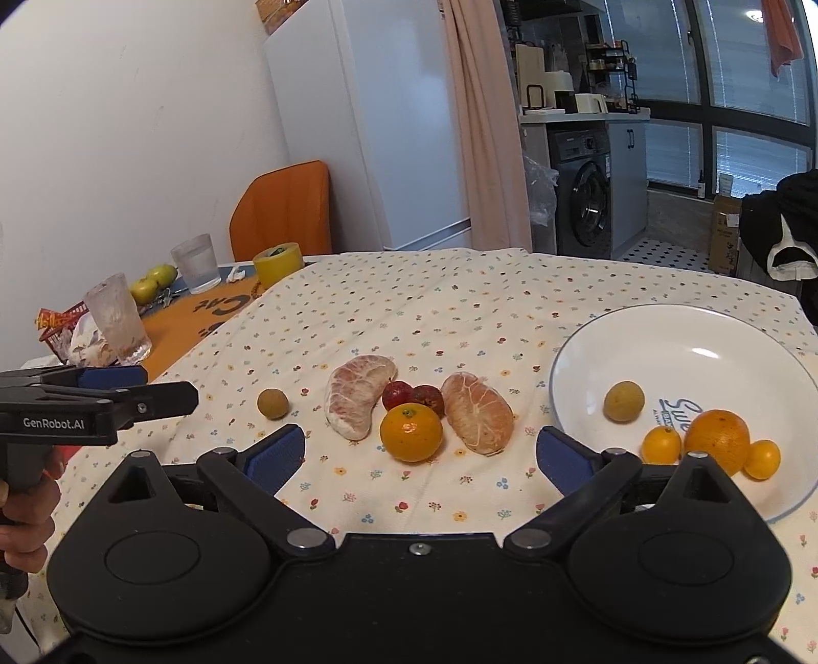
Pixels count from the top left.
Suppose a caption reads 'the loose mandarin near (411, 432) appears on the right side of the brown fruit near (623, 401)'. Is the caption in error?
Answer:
Yes.
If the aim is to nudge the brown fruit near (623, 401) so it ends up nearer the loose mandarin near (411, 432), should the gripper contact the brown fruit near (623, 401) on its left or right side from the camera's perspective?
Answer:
Right.
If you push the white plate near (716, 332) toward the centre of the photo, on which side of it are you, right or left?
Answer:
Right.
